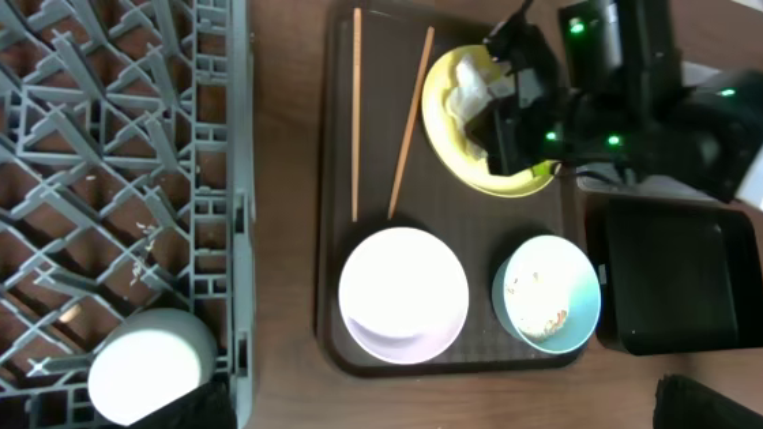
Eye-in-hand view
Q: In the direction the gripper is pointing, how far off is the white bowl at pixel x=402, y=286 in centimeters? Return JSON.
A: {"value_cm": 29.8}
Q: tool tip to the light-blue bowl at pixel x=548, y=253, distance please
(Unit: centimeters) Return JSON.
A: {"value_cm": 41.0}
